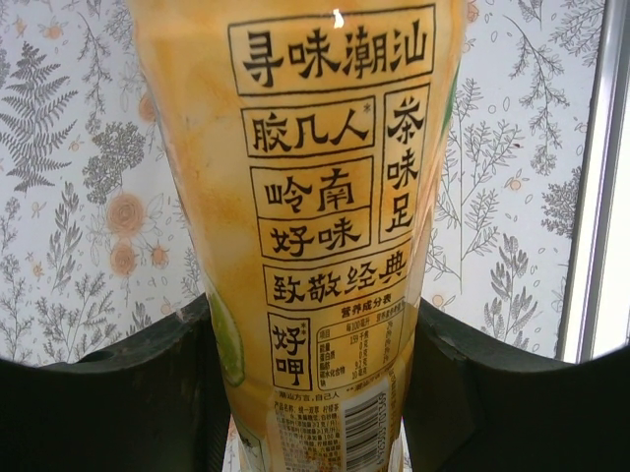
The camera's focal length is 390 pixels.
point [107, 313] depth (from camera): 361 mm
point [297, 422] depth (from camera): 84 mm
point [258, 402] depth (from camera): 87 mm
point [497, 261] depth (from camera): 295 mm
